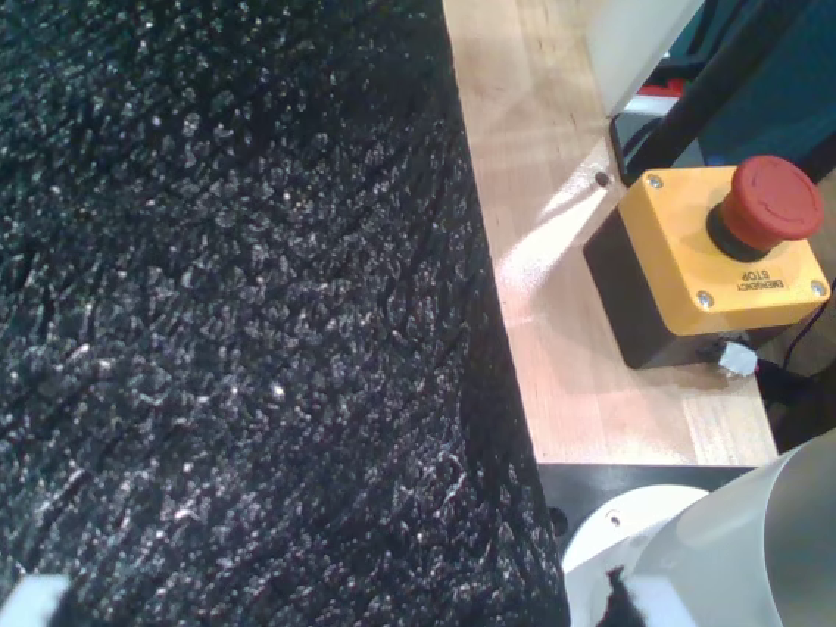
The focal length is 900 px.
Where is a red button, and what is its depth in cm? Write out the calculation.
Position in the image: (771, 206)
Opposite edges: (757, 156), (782, 241)
Span in the image = √((782 − 757)² + (241 − 156)²) = 89 px
Physical span ≈ 3.5 cm
Depth = focal length × physical span ÷ span in the image = 900 × 3.5 ÷ 89 = 35.4 cm
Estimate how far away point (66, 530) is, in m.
0.224
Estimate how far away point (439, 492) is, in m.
0.255
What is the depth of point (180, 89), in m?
0.312
